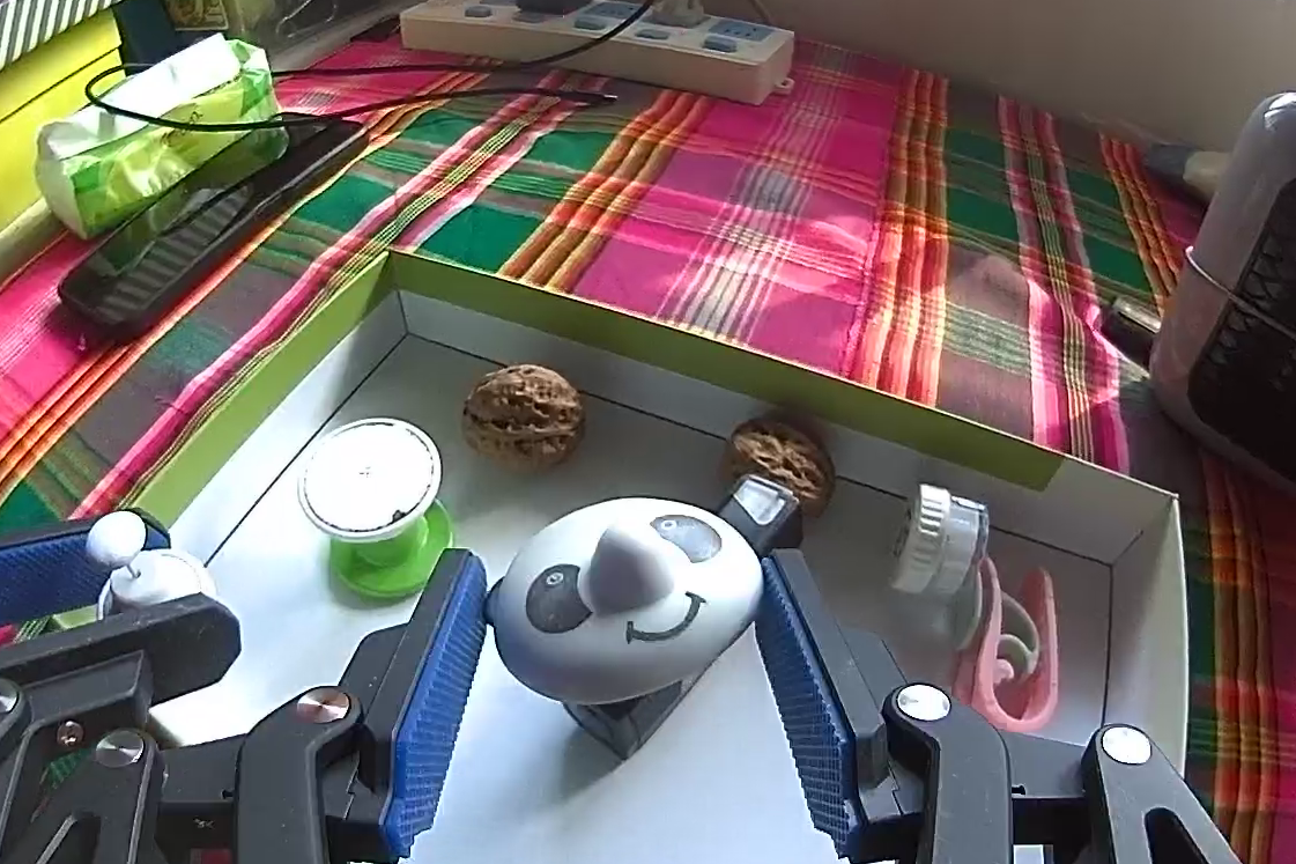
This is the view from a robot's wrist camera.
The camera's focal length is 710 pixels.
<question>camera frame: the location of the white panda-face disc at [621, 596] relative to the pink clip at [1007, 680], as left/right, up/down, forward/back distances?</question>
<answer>left 8.8 cm, then up 3.5 cm, then back 3.2 cm</answer>
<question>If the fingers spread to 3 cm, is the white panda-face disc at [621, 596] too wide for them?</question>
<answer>yes</answer>
